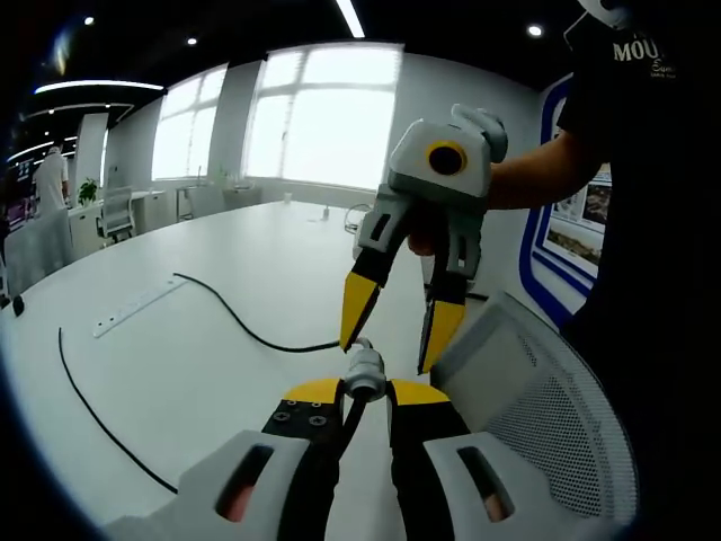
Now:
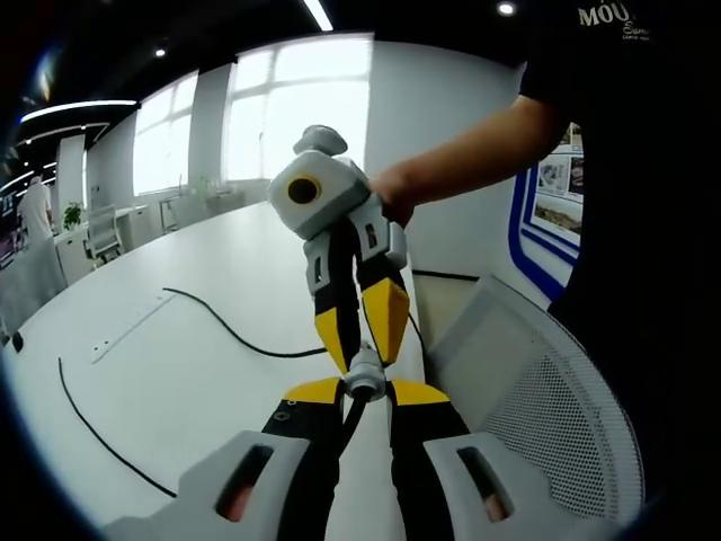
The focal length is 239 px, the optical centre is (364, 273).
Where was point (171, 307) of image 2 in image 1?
[182, 292]
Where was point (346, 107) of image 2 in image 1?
[369, 116]
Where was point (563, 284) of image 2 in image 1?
[572, 308]
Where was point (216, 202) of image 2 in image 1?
[233, 196]
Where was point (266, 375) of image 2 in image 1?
[271, 368]
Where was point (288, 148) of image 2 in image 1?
[310, 150]
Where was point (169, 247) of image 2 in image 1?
[183, 234]
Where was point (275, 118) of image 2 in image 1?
[299, 120]
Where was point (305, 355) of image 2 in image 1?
[312, 353]
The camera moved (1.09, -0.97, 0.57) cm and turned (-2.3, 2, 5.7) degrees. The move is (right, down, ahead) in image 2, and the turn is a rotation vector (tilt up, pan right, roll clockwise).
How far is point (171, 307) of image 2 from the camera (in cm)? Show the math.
In image 1: (182, 292)
Lens distortion: too large to triangulate
Depth by eye ≈ 41.4 cm
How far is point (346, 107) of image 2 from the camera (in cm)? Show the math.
In image 1: (369, 116)
Lens distortion: too large to triangulate
Depth by eye ≈ 202.1 cm
